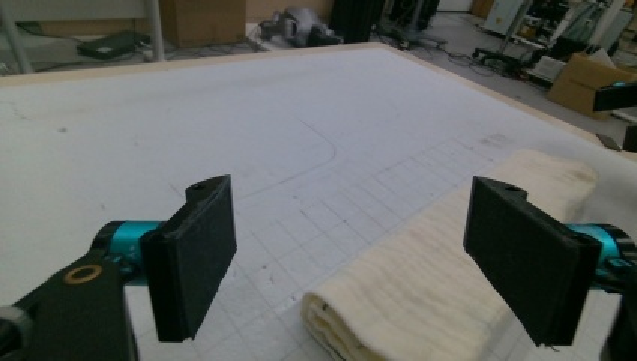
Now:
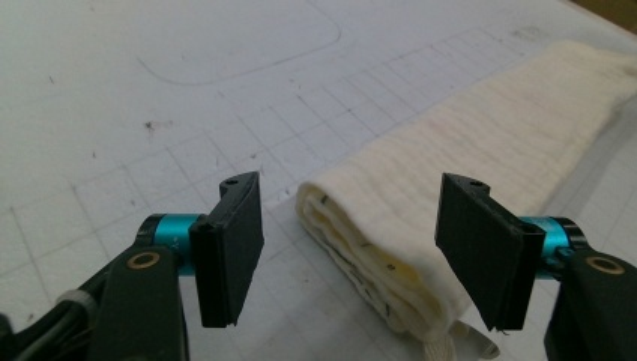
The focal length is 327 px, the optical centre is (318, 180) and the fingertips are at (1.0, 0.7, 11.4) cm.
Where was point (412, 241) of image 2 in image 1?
[398, 342]
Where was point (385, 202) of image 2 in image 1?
[375, 307]
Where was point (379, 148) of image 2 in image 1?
[369, 257]
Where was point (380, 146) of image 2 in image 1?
[370, 255]
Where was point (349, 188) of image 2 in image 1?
[344, 296]
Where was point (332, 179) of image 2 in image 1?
[330, 289]
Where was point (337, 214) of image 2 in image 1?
[335, 320]
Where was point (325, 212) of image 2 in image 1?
[325, 318]
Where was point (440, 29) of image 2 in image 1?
[419, 142]
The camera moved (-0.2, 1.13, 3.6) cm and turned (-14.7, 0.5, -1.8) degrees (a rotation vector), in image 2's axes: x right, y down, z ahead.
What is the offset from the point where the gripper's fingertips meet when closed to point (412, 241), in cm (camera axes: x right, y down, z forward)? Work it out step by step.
Match in image 1: (398, 342)
Lens distortion: small
Without the rotation = (398, 342) rotated by (14.7, -0.5, 1.8) degrees = (385, 249)
Shift in x = 385 - 412 = -27 px
Pixels from centre = 385 - 318 = 67 px
Depth = (focal length · move right - pixels from centre · move ahead) / shift = (327 · (-0.2) - 67 · 3.6) / (-27) = (-65.4 - 241.2) / (-27) = -306.6 / (-27) = 11.4 cm
Right of the camera = (x - centre x) · depth / focal length = (412 - 318) · 11.4 / 327 = 3.3 cm
Down from the camera = (y - centre y) · depth / focal length = (241 - 180) · 11.4 / 327 = 2.1 cm
From the fingertips = (right, down, depth) - fingertips = (3.3, 2.1, 11.4) - (1.0, 0.7, 11.4) = (2.3, 1.4, 0.0) cm
Is that point where the fingertips would close? maybe
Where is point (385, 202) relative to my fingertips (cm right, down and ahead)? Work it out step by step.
Match in image 1: (375, 307)
Lens distortion: small
Without the rotation = (375, 307) rotated by (14.7, -0.5, 1.8) degrees = (366, 219)
Shift in x = 366 - 385 = -19 px
Pixels from centre = 366 - 318 = 48 px
Depth = (focal length · move right - pixels from centre · move ahead) / shift = (327 · (-0.2) - 48 · 3.6) / (-19) = (-65.4 - 172.8) / (-19) = -238.2 / (-19) = 12.5 cm
Right of the camera = (x - centre x) · depth / focal length = (385 - 318) · 12.5 / 327 = 2.6 cm
Down from the camera = (y - centre y) · depth / focal length = (202 - 180) · 12.5 / 327 = 0.8 cm
From the fingertips = (right, down, depth) - fingertips = (2.6, 0.8, 12.5) - (1.0, 0.7, 11.4) = (1.6, 0.1, 1.1) cm
Is that point where the fingertips would close? maybe
